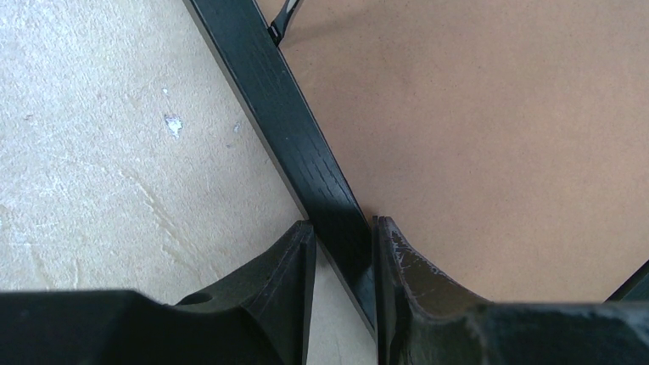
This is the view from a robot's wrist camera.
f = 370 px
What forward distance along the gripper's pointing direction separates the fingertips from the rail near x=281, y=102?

2.1 cm.

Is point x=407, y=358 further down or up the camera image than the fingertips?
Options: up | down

down

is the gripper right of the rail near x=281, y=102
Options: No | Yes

Yes

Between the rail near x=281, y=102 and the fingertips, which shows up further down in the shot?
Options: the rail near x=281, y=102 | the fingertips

the fingertips

